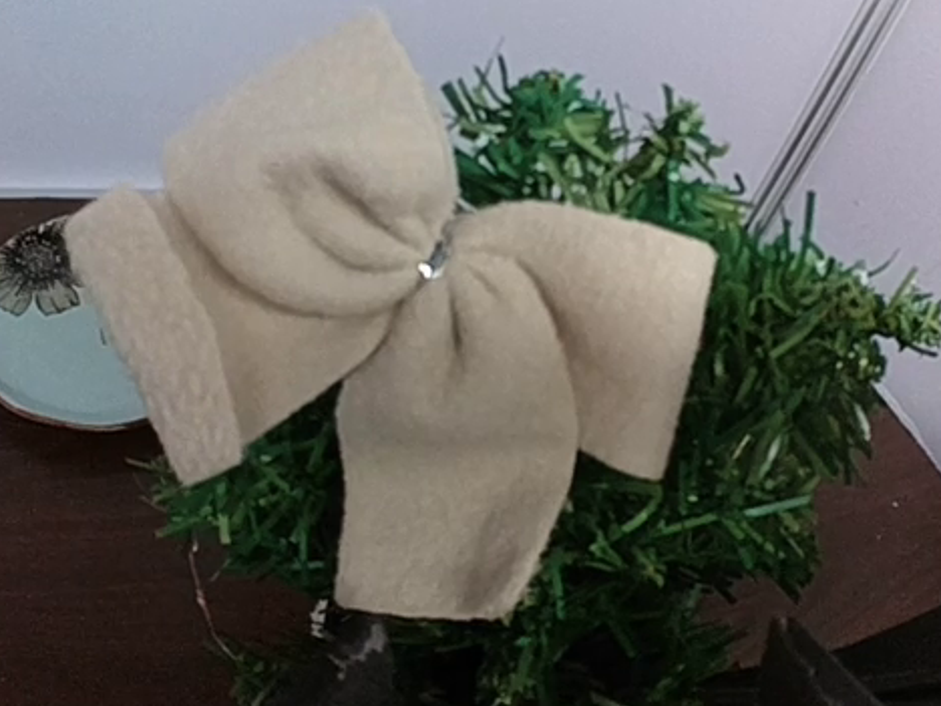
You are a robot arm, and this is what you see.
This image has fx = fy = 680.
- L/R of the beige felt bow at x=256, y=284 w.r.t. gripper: Left.
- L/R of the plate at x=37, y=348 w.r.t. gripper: Left.
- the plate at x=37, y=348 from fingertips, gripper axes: 13 inches left, 3 inches down, 8 inches forward.
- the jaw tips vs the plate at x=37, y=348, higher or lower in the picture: Lower.
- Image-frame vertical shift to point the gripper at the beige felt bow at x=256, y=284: Up.
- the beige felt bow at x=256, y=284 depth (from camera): 4 inches.
